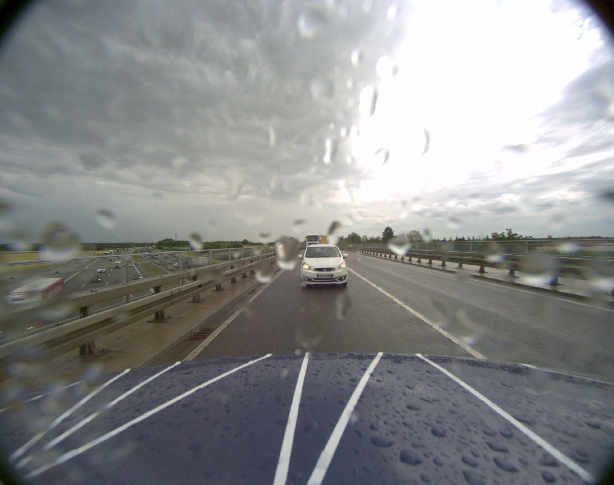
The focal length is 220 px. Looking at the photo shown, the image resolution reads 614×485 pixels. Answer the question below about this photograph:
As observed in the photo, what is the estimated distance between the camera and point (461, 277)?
8.88 metres

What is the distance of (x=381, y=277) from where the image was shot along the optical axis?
9.64 m

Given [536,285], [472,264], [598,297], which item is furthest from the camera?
[472,264]

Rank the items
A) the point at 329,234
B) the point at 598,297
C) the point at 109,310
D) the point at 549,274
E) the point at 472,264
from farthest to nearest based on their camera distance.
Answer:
the point at 329,234 → the point at 472,264 → the point at 549,274 → the point at 598,297 → the point at 109,310

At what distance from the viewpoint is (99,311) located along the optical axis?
293 cm

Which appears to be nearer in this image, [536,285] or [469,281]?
[536,285]

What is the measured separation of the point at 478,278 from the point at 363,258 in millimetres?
12292

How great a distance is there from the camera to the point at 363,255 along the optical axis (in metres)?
25.6

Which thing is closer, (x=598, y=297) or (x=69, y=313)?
(x=69, y=313)

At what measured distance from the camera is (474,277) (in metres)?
8.59

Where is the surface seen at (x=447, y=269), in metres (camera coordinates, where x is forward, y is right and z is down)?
(11.15, 7.19, 1.26)

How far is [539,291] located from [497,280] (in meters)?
1.51

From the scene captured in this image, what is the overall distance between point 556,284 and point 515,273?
1.12m

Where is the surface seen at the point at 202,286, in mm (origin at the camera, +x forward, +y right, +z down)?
(5247, -2566, 1011)

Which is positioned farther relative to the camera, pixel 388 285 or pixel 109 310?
pixel 388 285

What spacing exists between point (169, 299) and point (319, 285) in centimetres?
516

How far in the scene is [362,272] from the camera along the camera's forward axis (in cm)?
1150

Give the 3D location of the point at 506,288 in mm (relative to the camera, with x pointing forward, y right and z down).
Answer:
(6957, 6408, 1390)

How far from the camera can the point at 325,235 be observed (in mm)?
59970

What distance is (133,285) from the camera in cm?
484

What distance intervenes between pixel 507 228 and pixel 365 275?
4987 cm

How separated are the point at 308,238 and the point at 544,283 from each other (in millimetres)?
33430

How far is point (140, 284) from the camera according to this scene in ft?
16.4
